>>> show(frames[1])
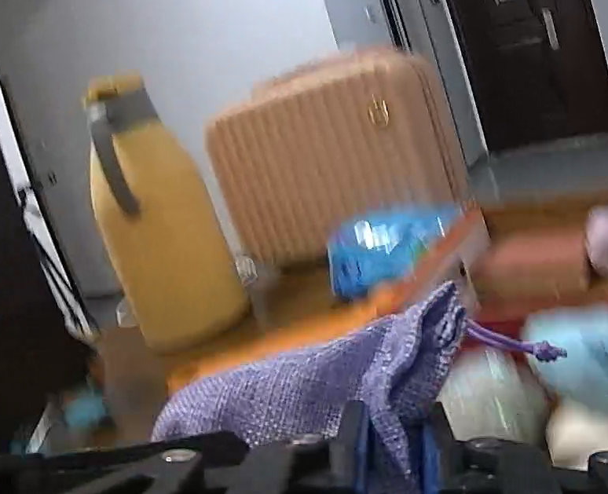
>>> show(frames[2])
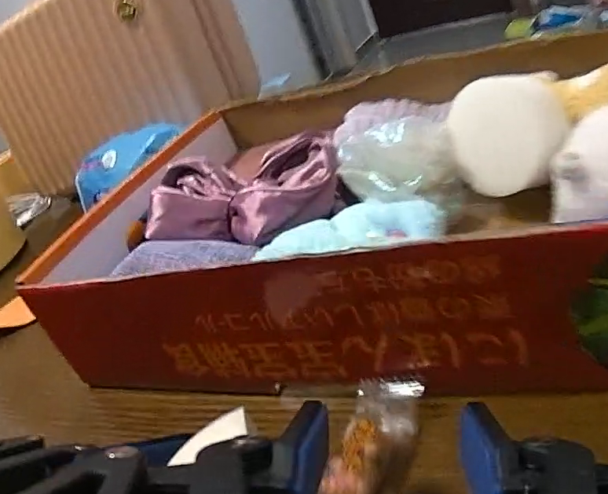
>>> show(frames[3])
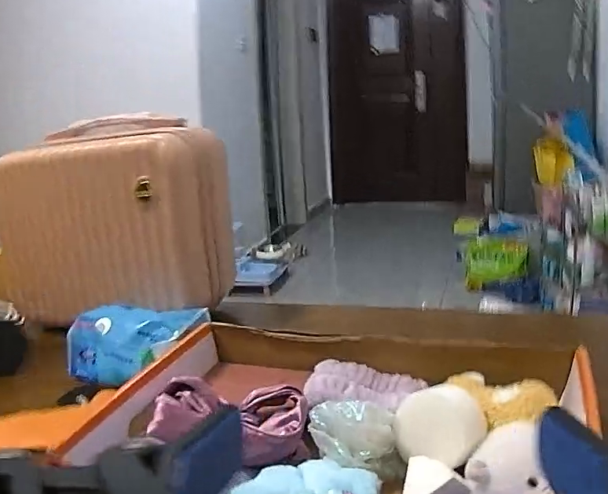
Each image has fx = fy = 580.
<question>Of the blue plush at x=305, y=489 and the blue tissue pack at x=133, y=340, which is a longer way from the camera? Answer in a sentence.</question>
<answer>In terms of distance to the camera, between the blue plush at x=305, y=489 and the blue tissue pack at x=133, y=340 the larger belongs to the blue tissue pack.</answer>
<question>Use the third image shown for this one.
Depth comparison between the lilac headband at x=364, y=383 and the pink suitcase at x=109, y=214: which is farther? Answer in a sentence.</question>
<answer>Of the pair the lilac headband at x=364, y=383 and the pink suitcase at x=109, y=214, the one farther out is the pink suitcase.</answer>
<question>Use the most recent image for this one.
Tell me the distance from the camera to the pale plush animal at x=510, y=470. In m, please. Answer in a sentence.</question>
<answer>In camera coordinates, the pale plush animal at x=510, y=470 has a depth of 0.32 m.</answer>
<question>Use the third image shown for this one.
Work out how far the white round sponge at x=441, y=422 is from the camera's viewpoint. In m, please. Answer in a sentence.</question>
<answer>From the lens, the white round sponge at x=441, y=422 is about 0.36 m away.</answer>
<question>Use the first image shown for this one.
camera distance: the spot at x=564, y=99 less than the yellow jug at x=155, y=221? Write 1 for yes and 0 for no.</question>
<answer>0</answer>
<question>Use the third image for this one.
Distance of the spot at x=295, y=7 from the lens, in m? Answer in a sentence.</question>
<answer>Judging by eye, the spot at x=295, y=7 is 4.16 m from the camera.</answer>
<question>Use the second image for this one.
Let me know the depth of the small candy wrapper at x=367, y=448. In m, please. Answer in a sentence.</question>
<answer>The small candy wrapper at x=367, y=448 lies at roughly 0.18 m from the camera.</answer>
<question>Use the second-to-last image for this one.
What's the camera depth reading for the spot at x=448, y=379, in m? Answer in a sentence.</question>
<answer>The spot at x=448, y=379 sits 0.20 m from the camera.</answer>
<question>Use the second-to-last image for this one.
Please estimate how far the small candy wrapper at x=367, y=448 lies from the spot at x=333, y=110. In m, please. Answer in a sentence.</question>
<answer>The Euclidean distance from the small candy wrapper at x=367, y=448 to the spot at x=333, y=110 measures 0.27 m.</answer>
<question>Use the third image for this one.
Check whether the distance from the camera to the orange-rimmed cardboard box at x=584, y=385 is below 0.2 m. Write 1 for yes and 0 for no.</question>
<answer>0</answer>
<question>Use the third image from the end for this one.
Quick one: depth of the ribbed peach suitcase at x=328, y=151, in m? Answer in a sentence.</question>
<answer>From the lens, the ribbed peach suitcase at x=328, y=151 is about 0.70 m away.</answer>
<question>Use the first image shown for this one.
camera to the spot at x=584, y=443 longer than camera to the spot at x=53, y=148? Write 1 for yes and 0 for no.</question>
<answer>0</answer>
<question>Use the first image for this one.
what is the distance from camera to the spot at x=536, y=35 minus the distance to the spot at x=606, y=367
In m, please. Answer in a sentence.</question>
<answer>How much farther the spot at x=536, y=35 is than the spot at x=606, y=367 from the camera: 4.04 m.</answer>
